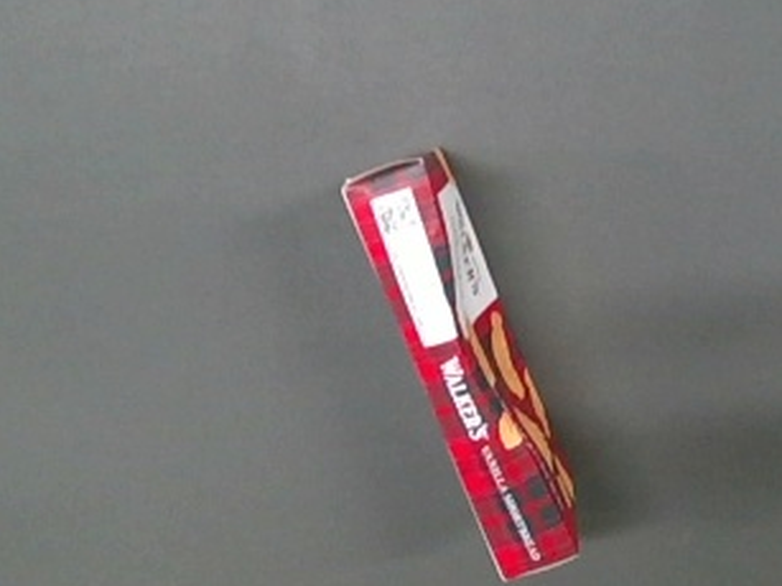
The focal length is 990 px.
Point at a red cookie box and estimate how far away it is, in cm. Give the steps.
Location: (464, 365)
Endpoints: (388, 163), (555, 565)
Apparent size = √((555 − 388)² + (565 − 163)²) = 435 px
Real size ≈ 21.8 cm
Distance from the camera = focal length × real size / apparent size = 990 × 21.8 / 435 = 49.6 cm
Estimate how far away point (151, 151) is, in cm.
55.9
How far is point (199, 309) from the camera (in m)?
0.578
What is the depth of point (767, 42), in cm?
52.8
